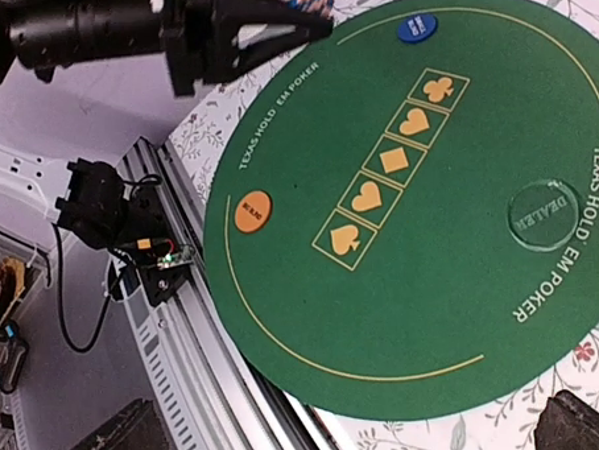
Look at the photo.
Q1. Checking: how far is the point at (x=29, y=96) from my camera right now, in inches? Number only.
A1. 23.1

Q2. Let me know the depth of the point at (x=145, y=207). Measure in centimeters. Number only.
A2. 60.7

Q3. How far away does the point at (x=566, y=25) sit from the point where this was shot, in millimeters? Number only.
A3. 371

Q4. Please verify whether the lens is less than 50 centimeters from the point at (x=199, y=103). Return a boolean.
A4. False

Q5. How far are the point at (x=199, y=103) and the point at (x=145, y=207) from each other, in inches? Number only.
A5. 7.1

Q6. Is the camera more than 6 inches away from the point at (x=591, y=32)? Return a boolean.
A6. True

